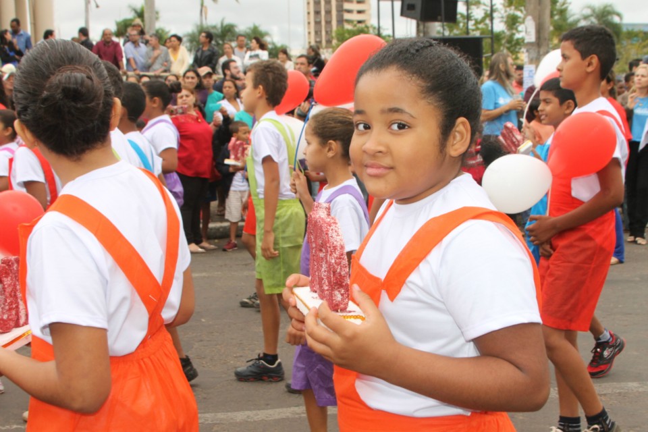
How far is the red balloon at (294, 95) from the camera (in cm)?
578.1
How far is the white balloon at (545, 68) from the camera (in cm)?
501.2
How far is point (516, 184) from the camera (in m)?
3.371
